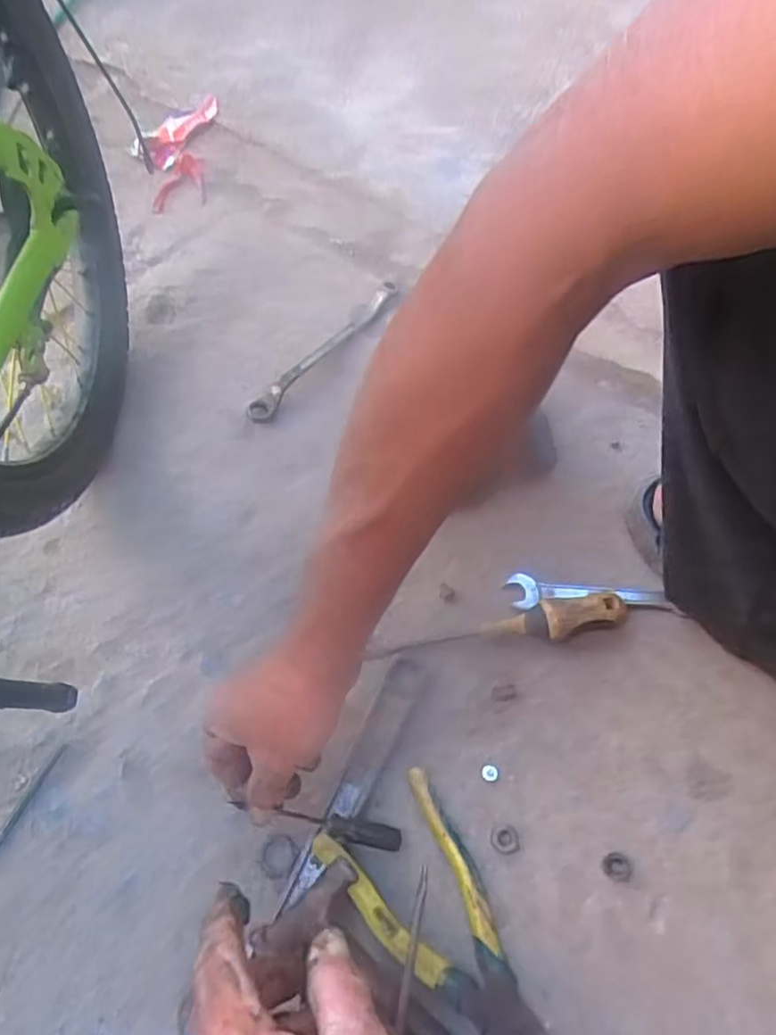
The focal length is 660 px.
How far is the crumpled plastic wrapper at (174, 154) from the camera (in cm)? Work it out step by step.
Edge pixels: (205, 98), (204, 200)
Physical size: about 13.0 cm
Apparent size = sqrt((205 - 204)^2 + (200 - 98)^2) = 102 px
Depth = focal length * physical size / apparent size = 660 * 13.0 / 102 = 84.1 cm
